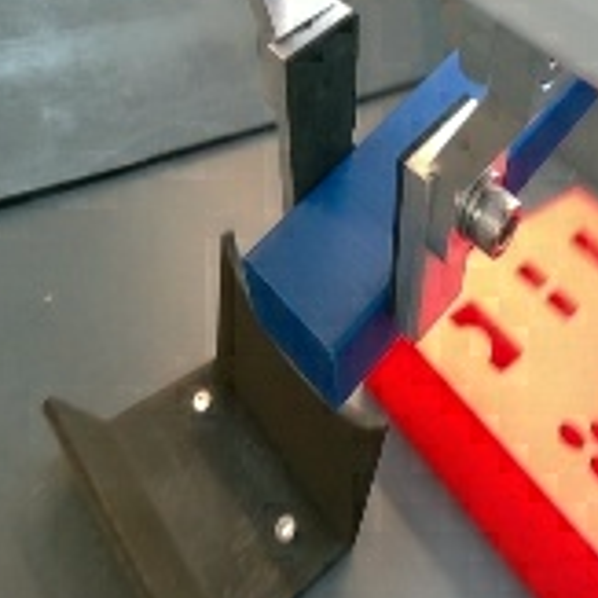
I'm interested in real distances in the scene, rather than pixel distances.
**Question:** I'd like to know the distance between the spot at pixel (166,207) and the spot at pixel (379,159).
**Answer:** The spot at pixel (379,159) lies at a distance from the spot at pixel (166,207) of about 308 millimeters.

**Question:** I'd like to know the distance between the spot at pixel (93,42) and the spot at pixel (210,467).
**Answer:** The spot at pixel (210,467) lies at a distance from the spot at pixel (93,42) of about 281 millimeters.

**Question:** I'd like to know the distance between the spot at pixel (405,89) and the spot at pixel (548,570).
**Answer:** The spot at pixel (548,570) lies at a distance from the spot at pixel (405,89) of about 446 millimeters.

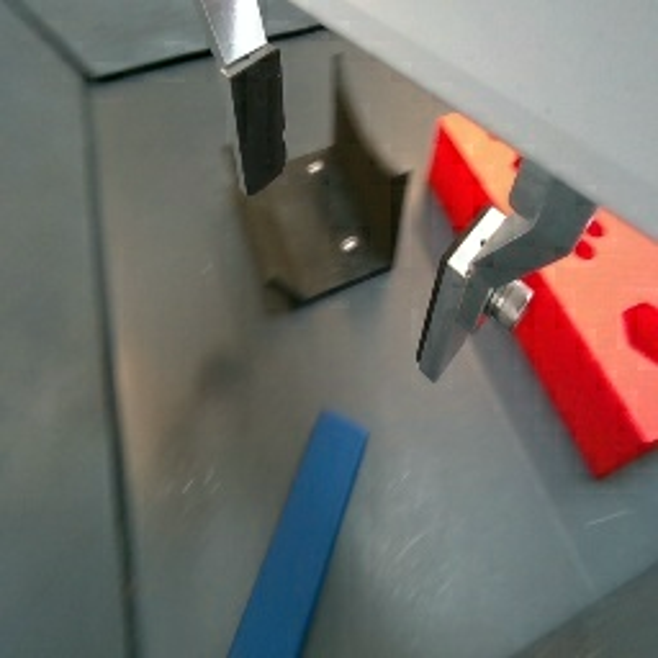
**Question:** I'd like to know the distance between the spot at pixel (168,592) and the spot at pixel (314,607).
**Answer:** The spot at pixel (314,607) lies at a distance from the spot at pixel (168,592) of about 84 millimeters.

**Question:** I'd like to know the distance between the spot at pixel (453,559) and the spot at pixel (350,335).
**Answer:** The spot at pixel (350,335) lies at a distance from the spot at pixel (453,559) of about 131 millimeters.

**Question:** I'd like to know the distance between the spot at pixel (266,96) and the spot at pixel (124,62).
**Answer:** The spot at pixel (124,62) lies at a distance from the spot at pixel (266,96) of about 362 millimeters.

